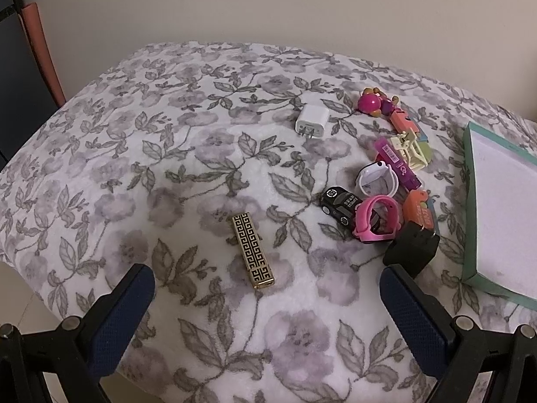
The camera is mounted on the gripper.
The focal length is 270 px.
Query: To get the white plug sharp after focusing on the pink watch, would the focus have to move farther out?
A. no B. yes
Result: B
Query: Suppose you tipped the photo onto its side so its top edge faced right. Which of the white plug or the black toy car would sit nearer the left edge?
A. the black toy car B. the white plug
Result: A
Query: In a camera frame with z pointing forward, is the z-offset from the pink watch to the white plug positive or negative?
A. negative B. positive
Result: B
